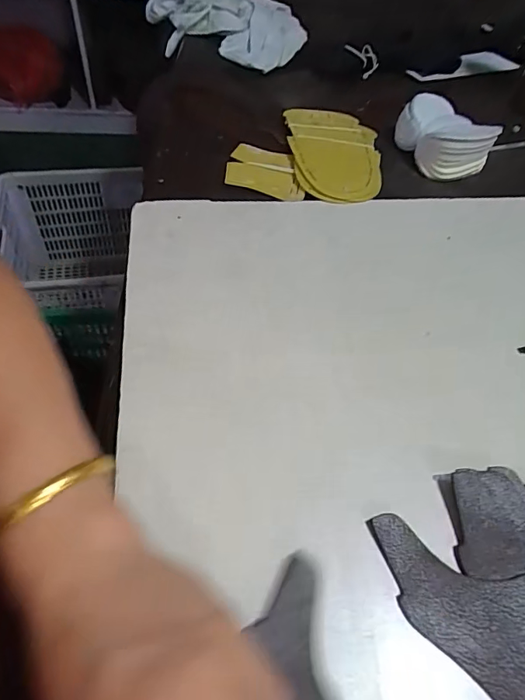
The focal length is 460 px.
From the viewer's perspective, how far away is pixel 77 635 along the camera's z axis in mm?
169

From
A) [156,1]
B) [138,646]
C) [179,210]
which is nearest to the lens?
[138,646]

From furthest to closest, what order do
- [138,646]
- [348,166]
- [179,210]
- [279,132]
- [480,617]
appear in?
[279,132], [348,166], [179,210], [480,617], [138,646]

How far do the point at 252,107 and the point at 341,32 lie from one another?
14.65 inches

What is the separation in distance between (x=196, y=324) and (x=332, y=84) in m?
0.52

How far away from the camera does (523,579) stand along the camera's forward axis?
0.815 feet

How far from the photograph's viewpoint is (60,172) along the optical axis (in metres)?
1.22

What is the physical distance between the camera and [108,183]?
1262mm

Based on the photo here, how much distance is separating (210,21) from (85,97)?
56.36 inches

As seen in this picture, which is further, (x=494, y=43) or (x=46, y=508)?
(x=494, y=43)

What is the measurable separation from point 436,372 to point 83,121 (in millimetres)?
2009

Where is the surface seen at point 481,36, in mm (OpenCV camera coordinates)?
(405, -581, 844)

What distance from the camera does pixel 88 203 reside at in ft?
4.28

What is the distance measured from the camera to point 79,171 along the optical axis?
1.23 m

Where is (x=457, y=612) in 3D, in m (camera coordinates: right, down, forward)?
(0.103, 0.140, 0.242)

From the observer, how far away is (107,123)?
1.89 m

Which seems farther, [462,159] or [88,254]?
[88,254]

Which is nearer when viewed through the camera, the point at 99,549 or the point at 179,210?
the point at 99,549

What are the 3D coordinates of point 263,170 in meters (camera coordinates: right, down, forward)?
(0.001, -0.190, 0.482)

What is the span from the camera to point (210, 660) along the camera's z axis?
6.37 inches

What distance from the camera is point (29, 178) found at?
121.2 centimetres

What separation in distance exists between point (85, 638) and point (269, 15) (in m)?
0.94

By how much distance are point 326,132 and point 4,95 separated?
1.89 m
